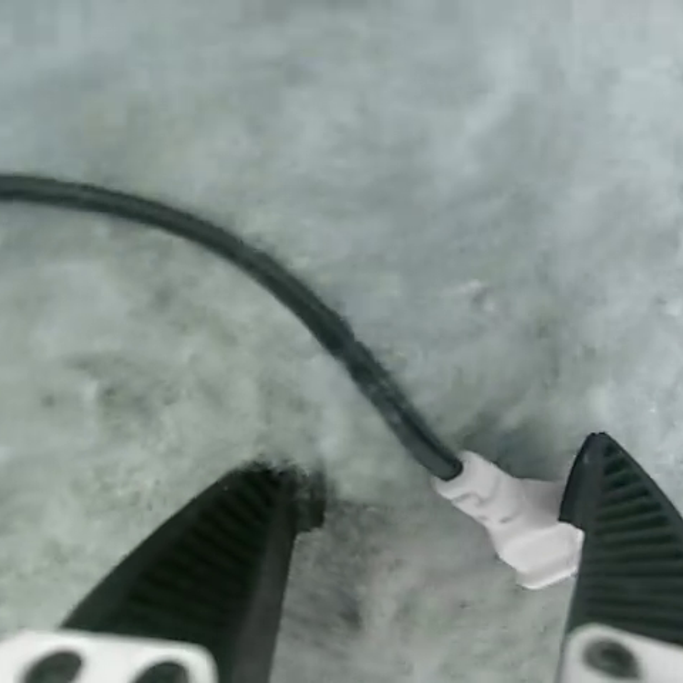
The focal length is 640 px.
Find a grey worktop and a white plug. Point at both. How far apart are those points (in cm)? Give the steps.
Grey worktop: pixel (633, 215), depth ~ 11.2 cm
White plug: pixel (514, 518), depth ~ 12.3 cm
Gap across the image ~ 5.9 cm
Depth gap = 12.3 - 11.2 = 1.1 cm
Straight-line distance = sqrt(gap across the image**2 + depth gap**2) = sqrt(5.9**2 + 1.1**2) = 6.0 cm
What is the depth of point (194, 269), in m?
0.096
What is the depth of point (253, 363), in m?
0.106
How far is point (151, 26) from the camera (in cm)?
8.1
